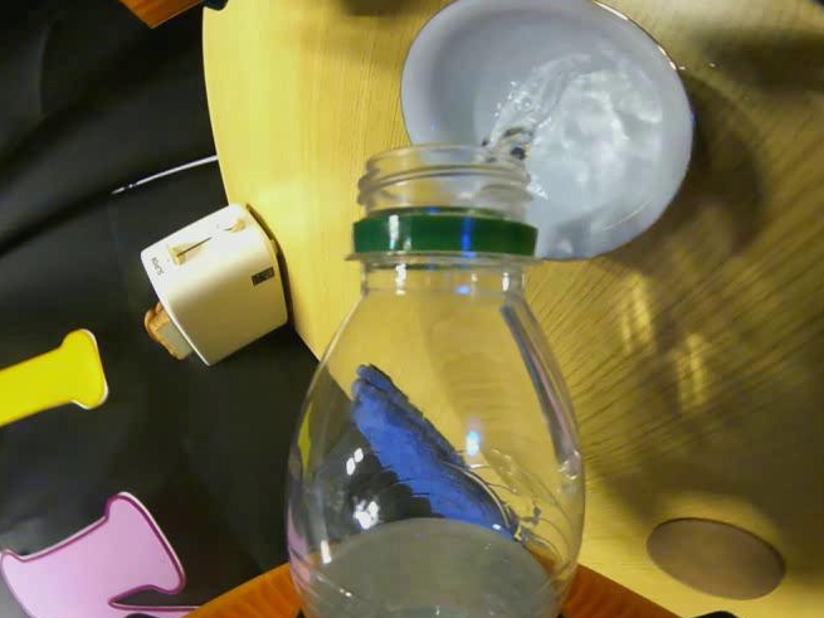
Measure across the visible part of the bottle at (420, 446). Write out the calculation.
Real size ~ 5.8 cm
Edge pixels: (293, 446), (578, 446)
Apparent size = 578 - 293 = 285 px
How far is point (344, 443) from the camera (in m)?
0.073
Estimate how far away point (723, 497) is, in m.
0.153
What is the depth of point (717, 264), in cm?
11.2
